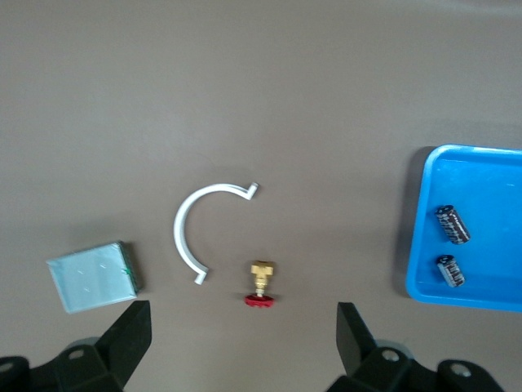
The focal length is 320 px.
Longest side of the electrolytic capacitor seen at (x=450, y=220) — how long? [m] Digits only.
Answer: 0.066
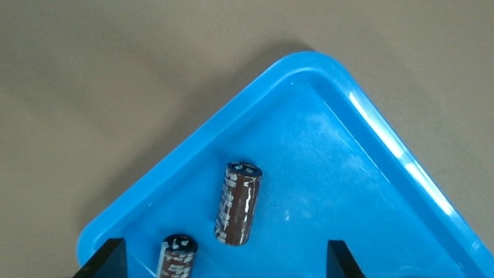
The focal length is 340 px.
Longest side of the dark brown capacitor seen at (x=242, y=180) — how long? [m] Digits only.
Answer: 0.065
